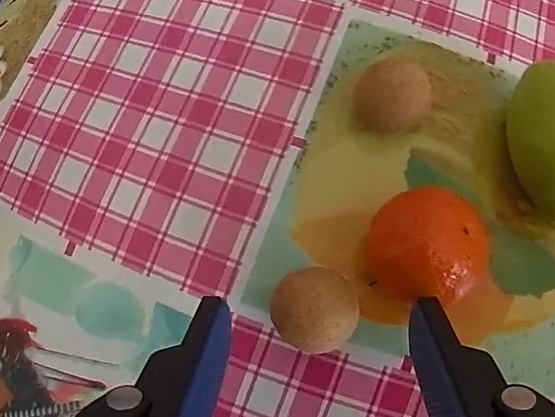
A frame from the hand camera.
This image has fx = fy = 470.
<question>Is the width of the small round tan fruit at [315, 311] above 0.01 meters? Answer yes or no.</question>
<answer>yes</answer>
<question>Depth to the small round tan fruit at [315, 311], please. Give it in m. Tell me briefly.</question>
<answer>0.13 meters from the camera.</answer>
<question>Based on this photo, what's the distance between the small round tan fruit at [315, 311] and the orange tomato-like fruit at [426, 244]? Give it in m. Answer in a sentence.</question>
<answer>It's about 0.04 meters.</answer>
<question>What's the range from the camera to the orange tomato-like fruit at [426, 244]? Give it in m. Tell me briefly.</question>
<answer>Close to 0.13 meters.</answer>
